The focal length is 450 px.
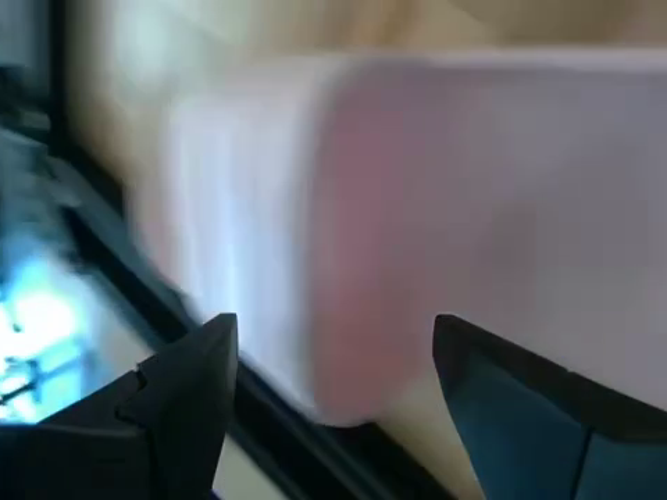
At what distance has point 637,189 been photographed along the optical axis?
119 millimetres

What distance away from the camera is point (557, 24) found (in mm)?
114

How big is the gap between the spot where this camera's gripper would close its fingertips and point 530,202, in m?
0.069

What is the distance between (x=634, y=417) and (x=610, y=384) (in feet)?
0.290

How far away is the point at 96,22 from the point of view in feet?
0.688

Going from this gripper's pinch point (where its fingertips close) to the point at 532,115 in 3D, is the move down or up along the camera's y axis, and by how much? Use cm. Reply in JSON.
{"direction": "up", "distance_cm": 5.6}

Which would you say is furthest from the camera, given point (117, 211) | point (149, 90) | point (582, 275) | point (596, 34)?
point (117, 211)

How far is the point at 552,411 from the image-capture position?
67mm

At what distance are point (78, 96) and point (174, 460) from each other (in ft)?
0.790

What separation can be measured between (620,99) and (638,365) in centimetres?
7.3

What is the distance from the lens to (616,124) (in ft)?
0.384

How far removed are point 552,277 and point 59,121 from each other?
0.842 feet

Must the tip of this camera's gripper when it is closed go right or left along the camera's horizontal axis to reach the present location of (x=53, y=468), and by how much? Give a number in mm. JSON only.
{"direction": "left", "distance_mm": 25}

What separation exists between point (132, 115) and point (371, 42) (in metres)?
0.137

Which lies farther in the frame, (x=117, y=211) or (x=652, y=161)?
(x=117, y=211)

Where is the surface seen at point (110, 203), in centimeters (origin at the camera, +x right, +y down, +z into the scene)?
(-12.4, -2.6, 23.9)

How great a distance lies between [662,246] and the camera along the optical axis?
0.120 meters

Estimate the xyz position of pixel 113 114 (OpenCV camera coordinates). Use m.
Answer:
(-0.115, -0.071, 0.226)

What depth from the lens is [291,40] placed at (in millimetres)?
155

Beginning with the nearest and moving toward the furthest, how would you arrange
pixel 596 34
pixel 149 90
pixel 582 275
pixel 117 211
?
pixel 596 34 → pixel 582 275 → pixel 149 90 → pixel 117 211

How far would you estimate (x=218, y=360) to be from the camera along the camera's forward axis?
85 mm

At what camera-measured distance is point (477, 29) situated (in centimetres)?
12.1

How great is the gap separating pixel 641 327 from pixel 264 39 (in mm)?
149

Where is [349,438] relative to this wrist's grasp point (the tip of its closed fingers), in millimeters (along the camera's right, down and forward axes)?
(6, 67, 99)

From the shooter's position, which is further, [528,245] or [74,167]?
[74,167]

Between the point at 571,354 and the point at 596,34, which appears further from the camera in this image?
the point at 571,354

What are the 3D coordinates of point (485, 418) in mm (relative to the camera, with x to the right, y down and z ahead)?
(28, 31, 84)
